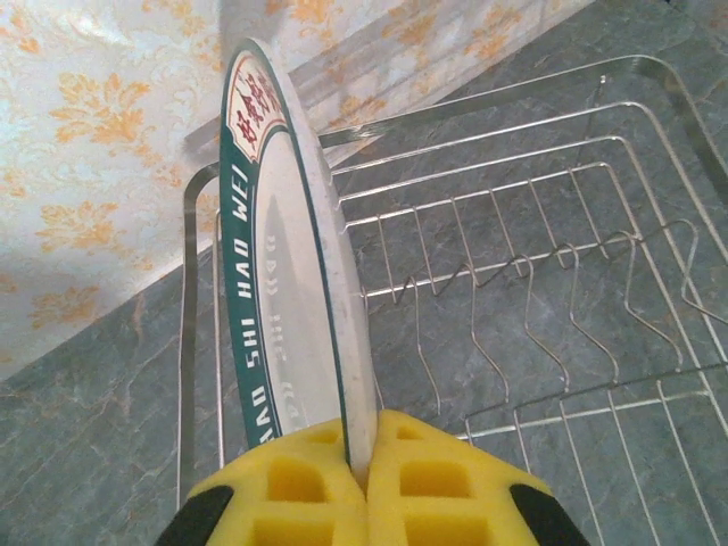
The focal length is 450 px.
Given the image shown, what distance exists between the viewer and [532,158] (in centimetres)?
37.3

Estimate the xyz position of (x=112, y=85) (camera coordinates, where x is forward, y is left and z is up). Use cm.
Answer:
(24.8, 14.5, 10.3)

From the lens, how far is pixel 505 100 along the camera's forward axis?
39.7 cm

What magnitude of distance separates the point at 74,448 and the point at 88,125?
0.855 feet

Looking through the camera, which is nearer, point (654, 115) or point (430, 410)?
point (430, 410)

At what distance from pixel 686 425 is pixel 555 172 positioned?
8.06 inches

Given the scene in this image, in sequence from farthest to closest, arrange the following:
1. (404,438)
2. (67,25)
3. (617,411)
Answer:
1. (617,411)
2. (67,25)
3. (404,438)

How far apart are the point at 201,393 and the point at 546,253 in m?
0.293

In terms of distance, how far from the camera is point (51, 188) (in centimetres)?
27.7

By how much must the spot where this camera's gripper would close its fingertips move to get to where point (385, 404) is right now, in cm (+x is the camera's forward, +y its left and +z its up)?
(23.2, -1.2, -6.4)

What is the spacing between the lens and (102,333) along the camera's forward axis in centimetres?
38.9

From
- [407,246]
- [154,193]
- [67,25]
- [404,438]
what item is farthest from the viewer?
[407,246]

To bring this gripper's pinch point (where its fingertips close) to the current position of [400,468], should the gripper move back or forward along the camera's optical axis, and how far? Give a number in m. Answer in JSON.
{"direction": "back", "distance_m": 0.024}

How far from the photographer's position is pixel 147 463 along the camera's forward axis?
0.342 m

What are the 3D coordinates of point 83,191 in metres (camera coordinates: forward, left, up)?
(0.291, 0.188, 0.051)

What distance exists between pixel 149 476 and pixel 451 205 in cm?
32.0

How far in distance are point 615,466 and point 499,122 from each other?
0.926 feet

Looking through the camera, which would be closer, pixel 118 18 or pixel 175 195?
pixel 118 18

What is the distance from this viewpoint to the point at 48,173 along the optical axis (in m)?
0.269

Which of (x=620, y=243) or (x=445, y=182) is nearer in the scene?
(x=620, y=243)

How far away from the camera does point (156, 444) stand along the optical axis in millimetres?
346

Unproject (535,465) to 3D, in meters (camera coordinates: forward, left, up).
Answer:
(0.294, -0.111, -0.131)

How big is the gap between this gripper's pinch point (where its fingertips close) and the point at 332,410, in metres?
0.068

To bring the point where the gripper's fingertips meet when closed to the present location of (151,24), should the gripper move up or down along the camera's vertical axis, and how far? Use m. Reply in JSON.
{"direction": "up", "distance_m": 0.166}

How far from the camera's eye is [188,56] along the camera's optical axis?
0.259 metres

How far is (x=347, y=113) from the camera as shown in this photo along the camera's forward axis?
36.5 centimetres

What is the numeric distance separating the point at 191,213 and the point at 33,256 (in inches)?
4.34
